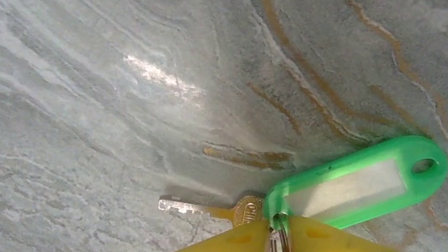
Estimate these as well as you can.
Relative to my fingertips, how far to the side is the green-tagged key?
A) 2.6 cm right B) 2.6 cm left
A) 2.6 cm right
Measure how far the green-tagged key sits above or below the gripper's centerline in the wrist view.
1.8 cm up
Let me know the depth of the green-tagged key.
A) 13.3 cm B) 8.7 cm
B) 8.7 cm
